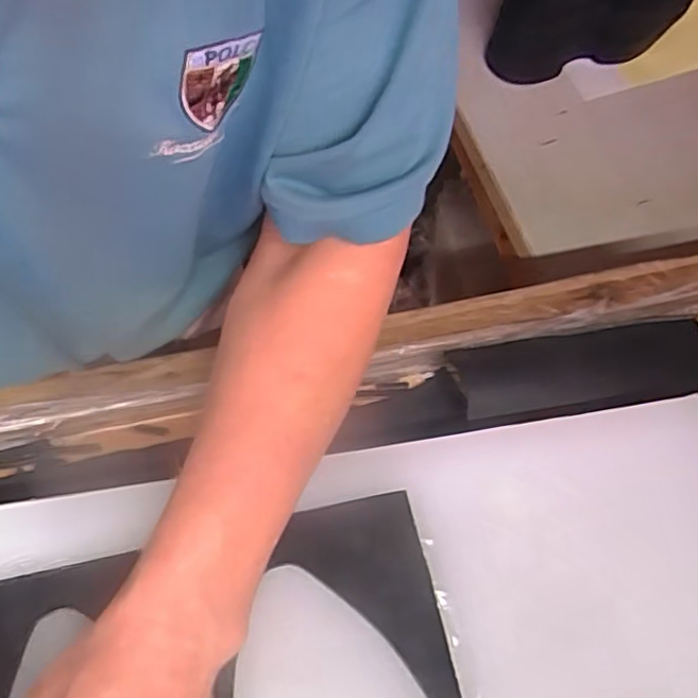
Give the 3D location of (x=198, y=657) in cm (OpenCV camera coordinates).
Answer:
(-6.4, 13.1, 27.1)

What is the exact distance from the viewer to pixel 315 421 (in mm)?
317

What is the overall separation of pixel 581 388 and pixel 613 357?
0.146 feet

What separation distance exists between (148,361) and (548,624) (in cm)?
27.1

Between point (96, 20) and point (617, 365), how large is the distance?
0.397m

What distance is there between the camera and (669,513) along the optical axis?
39.2 centimetres

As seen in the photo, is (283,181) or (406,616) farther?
(406,616)

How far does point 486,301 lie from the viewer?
464 millimetres

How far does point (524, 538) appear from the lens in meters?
0.368

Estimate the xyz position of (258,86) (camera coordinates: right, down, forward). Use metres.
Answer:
(-0.039, -0.110, 0.275)

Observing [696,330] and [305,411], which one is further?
[696,330]

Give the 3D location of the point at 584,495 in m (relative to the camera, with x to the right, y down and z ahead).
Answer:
(0.133, 0.084, 0.390)

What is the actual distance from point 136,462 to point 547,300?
0.346 meters

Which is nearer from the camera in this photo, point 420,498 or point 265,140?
point 265,140

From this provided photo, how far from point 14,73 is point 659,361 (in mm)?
446

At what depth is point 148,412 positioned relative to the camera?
0.397 m

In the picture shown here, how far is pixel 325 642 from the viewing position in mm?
329

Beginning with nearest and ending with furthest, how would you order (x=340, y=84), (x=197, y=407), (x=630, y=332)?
(x=340, y=84) → (x=197, y=407) → (x=630, y=332)

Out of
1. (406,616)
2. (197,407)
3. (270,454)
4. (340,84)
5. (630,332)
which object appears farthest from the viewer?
(630,332)

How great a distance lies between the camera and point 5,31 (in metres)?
0.183

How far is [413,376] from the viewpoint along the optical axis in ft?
1.491

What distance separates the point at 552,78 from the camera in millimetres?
891

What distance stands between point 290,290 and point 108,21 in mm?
149
